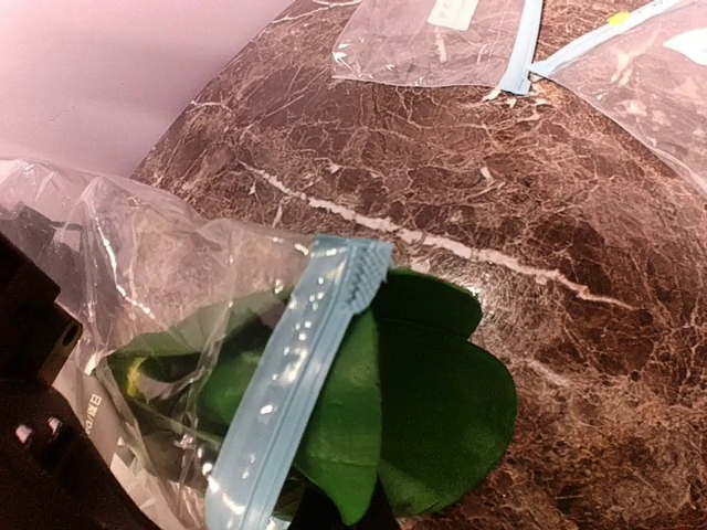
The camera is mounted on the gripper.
Of point (367, 109) and the zipper at (293, 387), the camera is closer to the zipper at (293, 387).
Point (238, 104) and the zipper at (293, 387) are 36.5 centimetres apart.
Going straight from point (563, 285) to point (338, 41) covers 29.1 centimetres.
In this photo, of point (338, 41) and point (502, 357), the more distant one is point (338, 41).
Along the camera's viewing axis, point (563, 285) is 12.3 centimetres out.
Seen from the camera, point (591, 440) lies at a depth of 9.5 centimetres.
The estimated depth of point (557, 255) from the camera is 12.9 centimetres.
